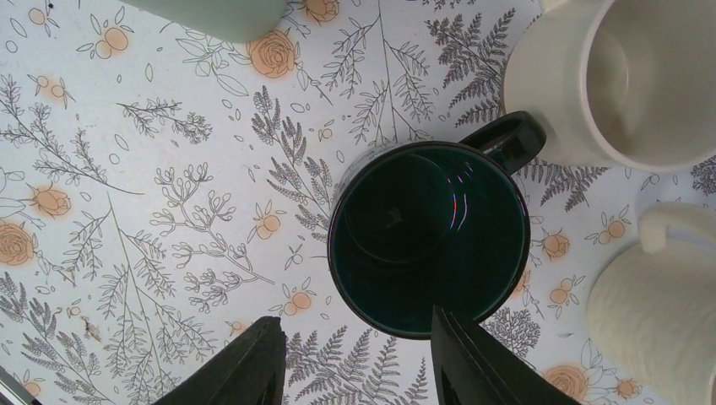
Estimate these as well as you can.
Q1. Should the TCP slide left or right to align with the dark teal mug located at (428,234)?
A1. right

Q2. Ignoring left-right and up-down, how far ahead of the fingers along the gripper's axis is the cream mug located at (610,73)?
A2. approximately 17.6 cm

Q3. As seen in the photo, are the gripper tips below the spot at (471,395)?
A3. no

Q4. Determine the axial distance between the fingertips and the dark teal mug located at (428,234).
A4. approximately 13.5 cm

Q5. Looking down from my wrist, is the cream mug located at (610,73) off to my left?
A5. no

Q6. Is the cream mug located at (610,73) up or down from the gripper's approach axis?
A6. up

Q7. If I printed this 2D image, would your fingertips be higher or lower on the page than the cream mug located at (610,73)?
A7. lower

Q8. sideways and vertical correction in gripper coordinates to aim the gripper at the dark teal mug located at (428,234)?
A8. right 3.9 cm / down 4.6 cm

